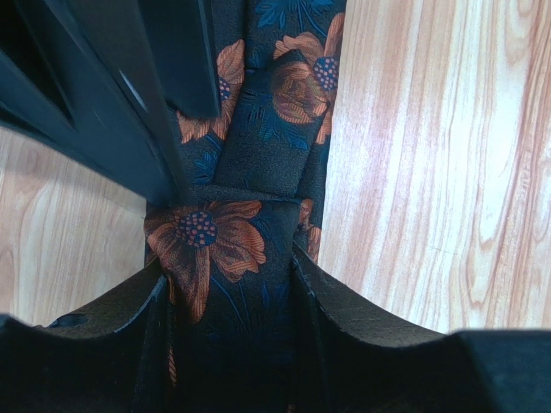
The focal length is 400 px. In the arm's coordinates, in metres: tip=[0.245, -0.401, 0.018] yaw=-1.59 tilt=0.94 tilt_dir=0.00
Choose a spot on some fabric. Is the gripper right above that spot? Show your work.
Fabric: at (254, 151)
Going straight down, the gripper lands at: (235, 248)
Offset right in the image ≈ 0.007 m
Offset up in the image ≈ 0.037 m
Image right, in the arm's axes = (cos(yaw), sin(yaw)) = (cos(-1.59), sin(-1.59)) = (-0.019, -1.000)
Image up, in the arm's axes = (-sin(yaw), cos(yaw)) = (1.000, -0.019)
Move = offset right × image right + offset up × image up = 0.007 × (-0.019, -1.000) + 0.037 × (1.000, -0.019) = (0.037, -0.008) m
Target = tip + move = (0.245, -0.401) + (0.037, -0.008) = (0.282, -0.409) m
Length of the move = √(0.037² + (-0.008)²) = 0.038 m
Lined up (within 0.02 m)? 0.038 ≥ 0.02, so no
